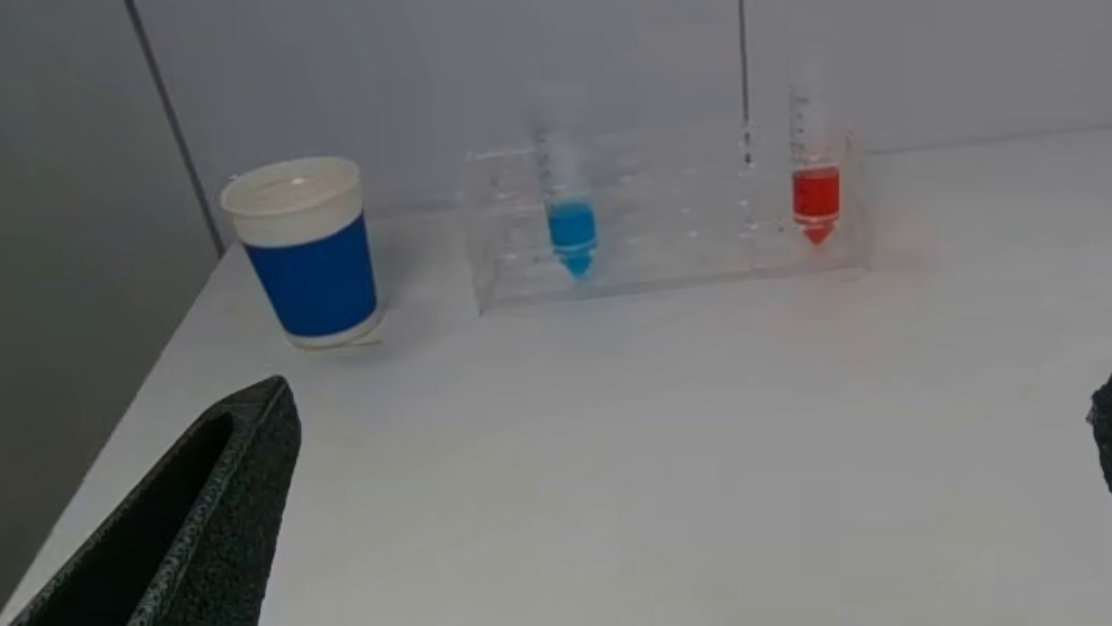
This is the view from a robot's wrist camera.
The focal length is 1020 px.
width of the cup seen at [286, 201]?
0.066 m

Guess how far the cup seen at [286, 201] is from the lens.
0.568 m

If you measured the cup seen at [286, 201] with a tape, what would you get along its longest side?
0.109 m

